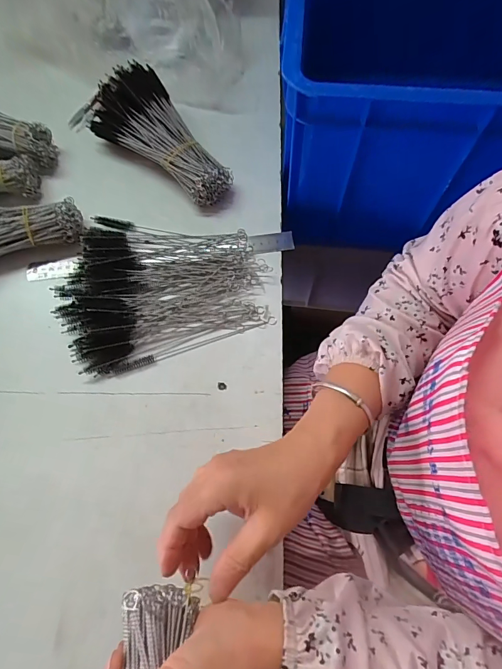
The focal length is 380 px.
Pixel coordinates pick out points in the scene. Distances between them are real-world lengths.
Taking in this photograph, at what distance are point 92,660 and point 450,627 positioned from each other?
0.300m

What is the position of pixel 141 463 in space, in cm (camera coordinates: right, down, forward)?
(-11.3, 13.3, 39.0)

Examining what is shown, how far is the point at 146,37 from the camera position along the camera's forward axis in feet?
1.724

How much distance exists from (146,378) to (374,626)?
0.296 metres

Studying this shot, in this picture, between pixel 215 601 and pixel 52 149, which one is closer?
pixel 215 601

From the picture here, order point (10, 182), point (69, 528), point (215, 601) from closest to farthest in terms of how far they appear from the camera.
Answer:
1. point (215, 601)
2. point (69, 528)
3. point (10, 182)

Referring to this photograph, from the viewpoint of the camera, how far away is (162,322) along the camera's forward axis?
42.9 centimetres

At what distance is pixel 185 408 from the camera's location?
16.05 inches

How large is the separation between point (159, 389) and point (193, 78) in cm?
43.4

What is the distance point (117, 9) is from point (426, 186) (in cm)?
47.3

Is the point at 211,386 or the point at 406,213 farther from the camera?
the point at 406,213

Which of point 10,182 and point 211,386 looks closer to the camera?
point 211,386

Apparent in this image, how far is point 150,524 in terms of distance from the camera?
1.200 ft

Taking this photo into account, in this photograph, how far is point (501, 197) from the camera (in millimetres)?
248

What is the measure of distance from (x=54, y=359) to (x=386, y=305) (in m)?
0.358

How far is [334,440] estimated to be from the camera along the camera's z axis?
11.00 inches

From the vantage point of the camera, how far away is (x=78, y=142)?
53.7 cm

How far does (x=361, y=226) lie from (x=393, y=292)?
0.216 m

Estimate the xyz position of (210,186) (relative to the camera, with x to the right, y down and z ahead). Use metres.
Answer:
(-0.050, -0.183, 0.467)

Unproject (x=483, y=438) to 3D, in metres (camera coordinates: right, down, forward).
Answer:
(0.130, 0.058, 0.211)

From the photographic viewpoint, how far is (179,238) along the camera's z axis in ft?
1.502

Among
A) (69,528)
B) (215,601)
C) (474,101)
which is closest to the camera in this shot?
(215,601)

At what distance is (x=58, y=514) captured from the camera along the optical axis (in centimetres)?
37.8
